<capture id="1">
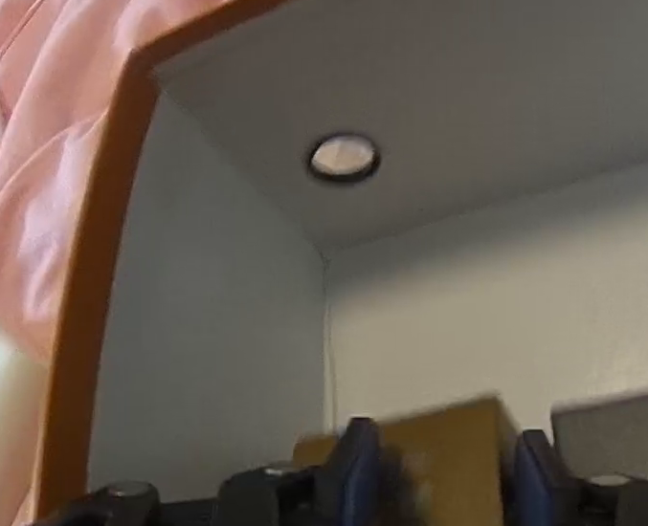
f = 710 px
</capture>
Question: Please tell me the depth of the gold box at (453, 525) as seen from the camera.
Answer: ~12.5 cm

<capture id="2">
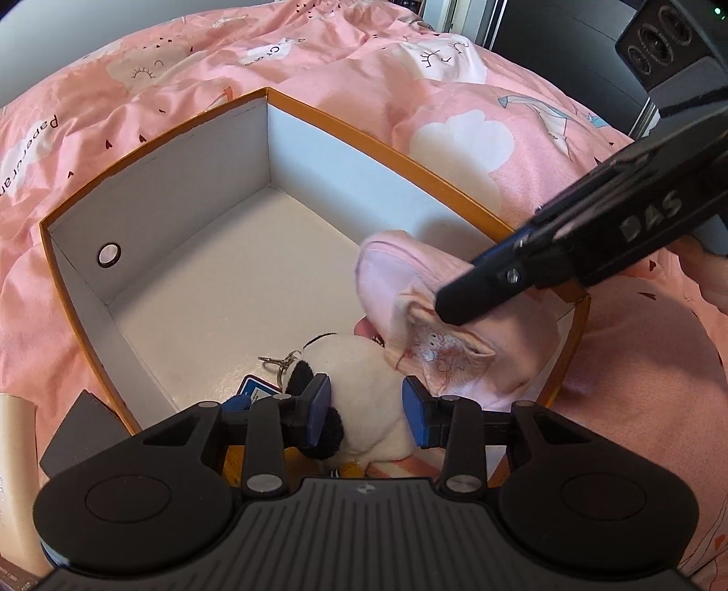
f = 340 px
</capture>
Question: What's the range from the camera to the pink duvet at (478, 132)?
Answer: ~25.8 cm

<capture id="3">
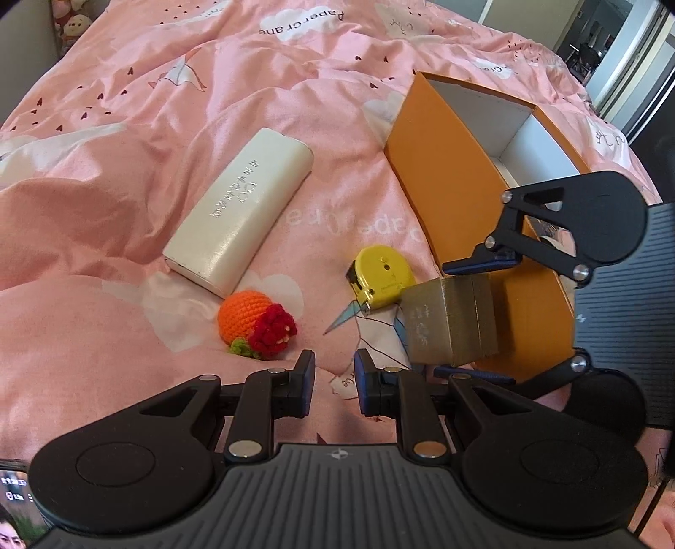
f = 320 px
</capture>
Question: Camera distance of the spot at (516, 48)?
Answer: ~78.1 cm

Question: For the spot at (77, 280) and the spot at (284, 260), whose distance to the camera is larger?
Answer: the spot at (284, 260)

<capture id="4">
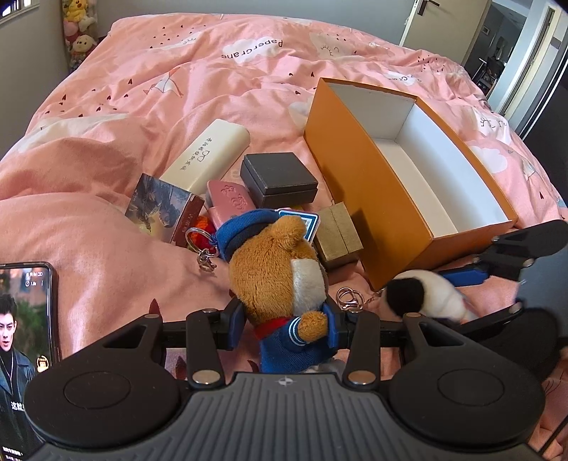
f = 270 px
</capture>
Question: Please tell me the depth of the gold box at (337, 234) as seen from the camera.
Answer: ~27.6 cm

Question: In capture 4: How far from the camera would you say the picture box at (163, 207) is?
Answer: ~24.2 cm

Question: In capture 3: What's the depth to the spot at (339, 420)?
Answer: ~18.1 cm

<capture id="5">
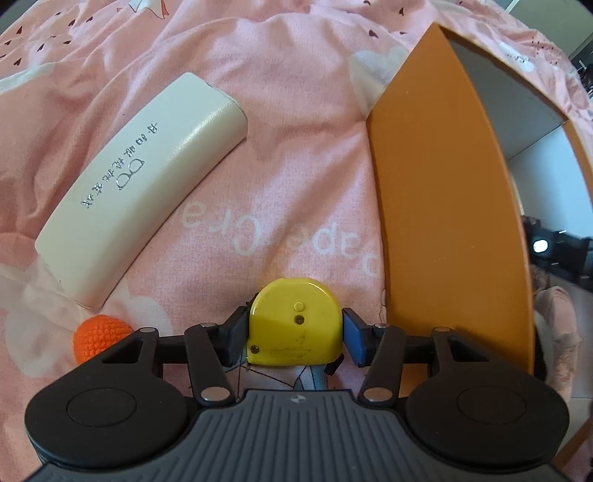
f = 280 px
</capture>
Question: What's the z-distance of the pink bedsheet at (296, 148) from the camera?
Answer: ~18.2 cm

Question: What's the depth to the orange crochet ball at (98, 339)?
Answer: ~10.9 cm

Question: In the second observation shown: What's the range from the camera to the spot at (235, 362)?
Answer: ~23.8 cm

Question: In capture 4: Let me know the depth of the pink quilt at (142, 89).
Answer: ~42.9 cm

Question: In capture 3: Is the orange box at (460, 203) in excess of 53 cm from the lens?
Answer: nope

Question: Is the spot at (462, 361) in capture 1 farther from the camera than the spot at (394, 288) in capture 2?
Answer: yep

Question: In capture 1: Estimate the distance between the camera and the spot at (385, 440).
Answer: ~13.9 cm

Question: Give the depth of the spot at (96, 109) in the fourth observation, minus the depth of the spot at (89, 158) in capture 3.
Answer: 18.8 cm

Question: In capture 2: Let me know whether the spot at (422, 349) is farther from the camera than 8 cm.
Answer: yep

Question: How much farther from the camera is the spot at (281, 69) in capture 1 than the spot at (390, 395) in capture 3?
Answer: 9.1 cm

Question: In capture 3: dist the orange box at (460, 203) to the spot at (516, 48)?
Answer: ~111.1 cm

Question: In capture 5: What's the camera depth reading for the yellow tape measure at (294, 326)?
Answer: ~13.6 cm

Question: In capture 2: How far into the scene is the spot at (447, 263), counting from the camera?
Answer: ~15.5 cm

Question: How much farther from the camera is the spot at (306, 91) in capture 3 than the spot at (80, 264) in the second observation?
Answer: 12.7 cm

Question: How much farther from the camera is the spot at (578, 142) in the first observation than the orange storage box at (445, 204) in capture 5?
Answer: 8.3 cm

